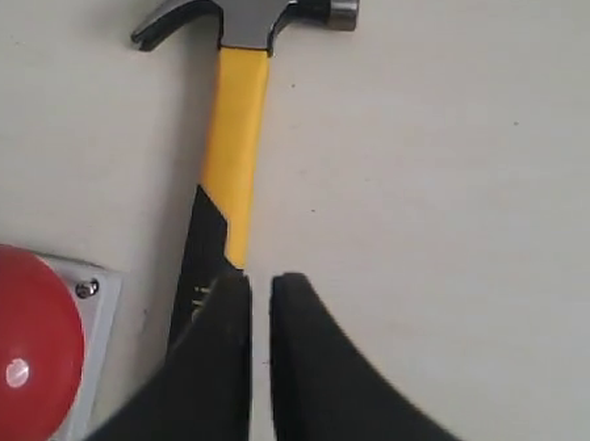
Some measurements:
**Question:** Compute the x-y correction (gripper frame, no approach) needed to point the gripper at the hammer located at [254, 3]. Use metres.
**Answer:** 0.001 metres right; 0.029 metres up.

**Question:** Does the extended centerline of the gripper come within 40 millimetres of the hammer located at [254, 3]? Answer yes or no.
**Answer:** Yes.

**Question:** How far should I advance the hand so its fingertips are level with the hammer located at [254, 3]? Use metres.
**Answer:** 0.210 metres.

